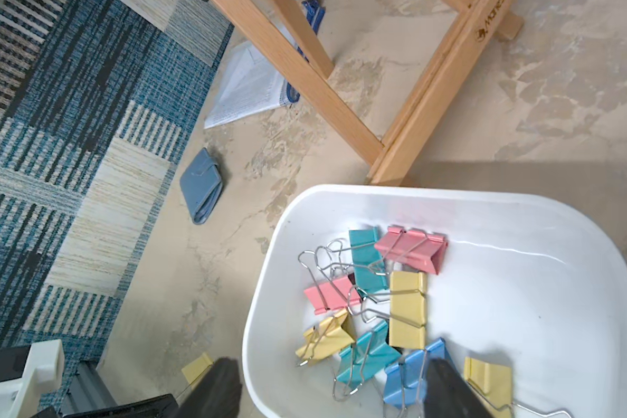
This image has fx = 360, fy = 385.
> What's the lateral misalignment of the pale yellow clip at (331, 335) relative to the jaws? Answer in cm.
left by 0.1 cm
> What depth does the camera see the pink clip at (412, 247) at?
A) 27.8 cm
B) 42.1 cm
A
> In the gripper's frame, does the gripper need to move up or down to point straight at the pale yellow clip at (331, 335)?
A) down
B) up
A
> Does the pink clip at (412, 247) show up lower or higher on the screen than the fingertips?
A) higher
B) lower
A
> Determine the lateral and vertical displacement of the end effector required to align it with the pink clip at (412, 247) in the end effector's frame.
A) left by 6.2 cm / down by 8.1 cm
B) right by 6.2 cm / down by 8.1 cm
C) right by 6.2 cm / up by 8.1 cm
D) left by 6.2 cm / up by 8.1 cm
B
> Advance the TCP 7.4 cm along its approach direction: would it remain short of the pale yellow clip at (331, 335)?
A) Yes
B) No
A
